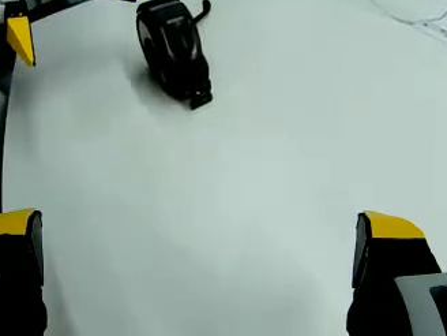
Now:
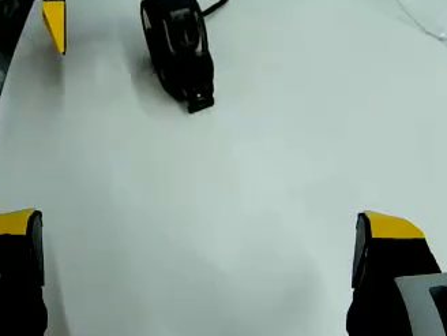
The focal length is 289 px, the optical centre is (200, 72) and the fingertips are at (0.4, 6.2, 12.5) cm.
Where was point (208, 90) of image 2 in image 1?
[206, 87]
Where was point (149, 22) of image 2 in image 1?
[147, 32]
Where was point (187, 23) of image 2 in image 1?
[183, 29]
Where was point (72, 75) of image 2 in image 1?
[73, 88]
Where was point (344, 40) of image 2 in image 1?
[319, 34]
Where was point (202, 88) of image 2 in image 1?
[200, 86]
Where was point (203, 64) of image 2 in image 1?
[199, 66]
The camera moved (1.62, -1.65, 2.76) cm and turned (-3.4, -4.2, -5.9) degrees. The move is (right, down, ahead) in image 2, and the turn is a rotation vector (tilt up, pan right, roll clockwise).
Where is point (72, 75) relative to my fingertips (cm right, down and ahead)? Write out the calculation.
In image 1: (73, 88)
Lens distortion: large, but it has little effect on this depth
Without the rotation = (73, 88) rotated by (3.4, 4.2, 5.9) degrees = (97, 59)
Shift in x = 97 − 72 = 25 px
Pixels from centre = 97 − 200 = -103 px
Depth = (focal length × move right − pixels from centre × move ahead) ÷ shift = (289 × 1.62 − (-103) × 2.76) ÷ 25 = (468.18 − (-284.28)) ÷ 25 = 752.46 ÷ 25 = 30.1 cm
Right of the camera ≈ -14.2 cm
Down from the camera ≈ 0.4 cm
From the fingertips = (right, down, depth) − fingertips = (-14.2, 0.4, 30.1) − (0.4, 6.2, 12.5) = (-14.6, -5.8, 17.6) cm
Between the fingers? no
